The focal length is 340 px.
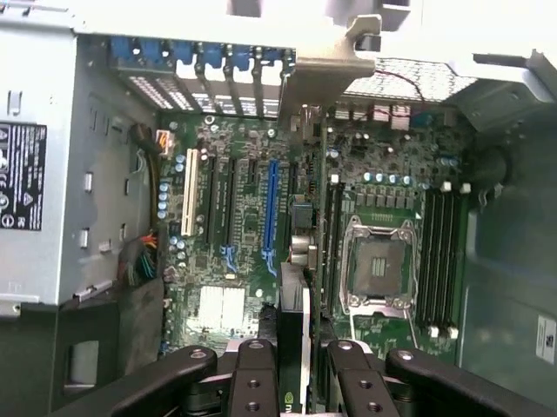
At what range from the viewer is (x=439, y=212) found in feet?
1.160

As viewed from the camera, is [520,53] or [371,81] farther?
[371,81]

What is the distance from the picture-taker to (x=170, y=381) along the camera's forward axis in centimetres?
8.6

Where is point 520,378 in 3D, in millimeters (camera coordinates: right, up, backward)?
(191, -131, -267)

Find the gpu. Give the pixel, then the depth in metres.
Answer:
(294, 308), 0.126 metres

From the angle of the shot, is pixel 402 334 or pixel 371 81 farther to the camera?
pixel 402 334

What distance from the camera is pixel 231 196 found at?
343mm

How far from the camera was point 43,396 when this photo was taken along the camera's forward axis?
0.667ft

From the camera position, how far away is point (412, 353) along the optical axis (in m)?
0.101

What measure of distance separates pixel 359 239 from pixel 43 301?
270mm

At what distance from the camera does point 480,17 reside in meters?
0.377

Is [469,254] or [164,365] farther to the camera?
[469,254]

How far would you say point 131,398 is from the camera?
3.06 inches

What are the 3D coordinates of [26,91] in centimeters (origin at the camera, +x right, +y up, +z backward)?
(-15.0, 7.3, -20.3)

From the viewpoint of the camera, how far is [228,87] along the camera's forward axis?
0.269 meters

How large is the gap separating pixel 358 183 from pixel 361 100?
0.271 feet

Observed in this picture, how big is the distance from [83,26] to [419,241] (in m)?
0.336

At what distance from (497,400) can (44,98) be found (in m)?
0.254
